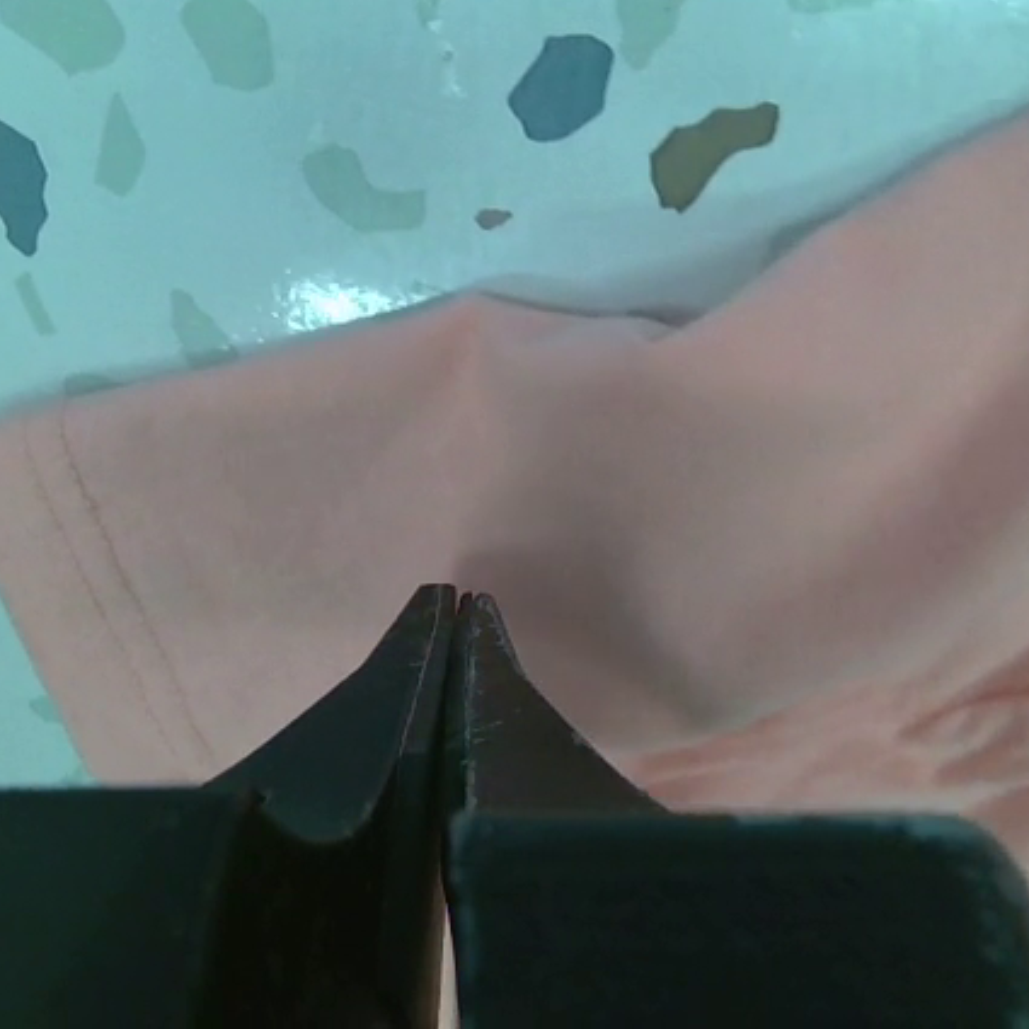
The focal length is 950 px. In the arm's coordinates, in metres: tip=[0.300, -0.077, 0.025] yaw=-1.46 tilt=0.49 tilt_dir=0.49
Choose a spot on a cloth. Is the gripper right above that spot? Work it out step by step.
Cloth: at (899, 531)
Spot straight below the gripper: (475, 571)
Error right in the image ~ 0.065 m
Error up in the image ~ 0.016 m
Image right, in the arm's axes = (cos(yaw), sin(yaw)) = (cos(-1.46), sin(-1.46)) = (0.111, -0.994)
Image up, in the arm's axes = (-sin(yaw), cos(yaw)) = (0.994, 0.111)
Move = error right * image right + error up * image up = 0.065 * (0.111, -0.994) + 0.016 * (0.994, 0.111) = (0.023, -0.063) m
Target = tip + move = (0.300, -0.077) + (0.023, -0.063) = (0.323, -0.140) m
Distance to move = sqrt(0.023**2 + (-0.063)**2) = 0.067 m
Lined up (within 0.02 m)? 0.067 >= 0.02, so no
